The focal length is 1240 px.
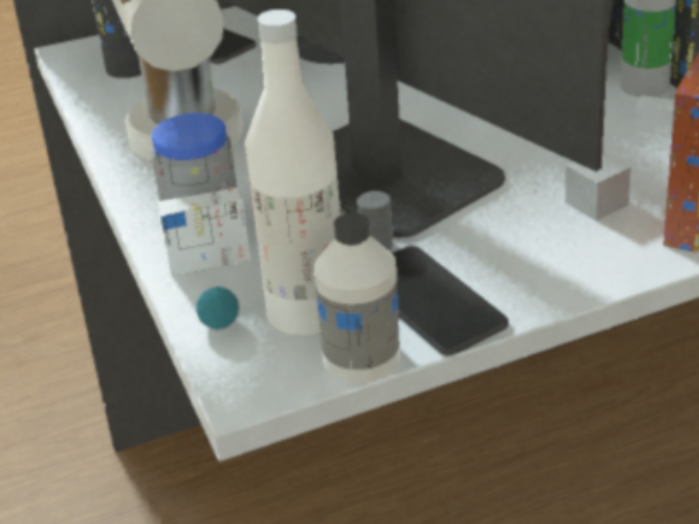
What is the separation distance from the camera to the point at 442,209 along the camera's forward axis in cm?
128.8

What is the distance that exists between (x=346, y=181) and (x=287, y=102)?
0.319 m

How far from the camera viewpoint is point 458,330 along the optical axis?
112.7cm

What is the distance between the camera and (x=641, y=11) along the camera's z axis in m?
1.413

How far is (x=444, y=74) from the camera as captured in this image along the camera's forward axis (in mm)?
1215

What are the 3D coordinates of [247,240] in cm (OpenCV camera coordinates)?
(-10.0, -2.2, 123.9)

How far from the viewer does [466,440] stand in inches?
83.67

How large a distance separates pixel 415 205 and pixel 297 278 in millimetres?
227

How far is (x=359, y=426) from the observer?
2.173 meters

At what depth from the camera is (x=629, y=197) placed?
1.300 metres

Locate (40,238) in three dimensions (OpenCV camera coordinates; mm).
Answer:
(-662, -52, 2723)

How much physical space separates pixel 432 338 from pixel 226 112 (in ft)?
1.489

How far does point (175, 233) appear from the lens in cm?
121.4
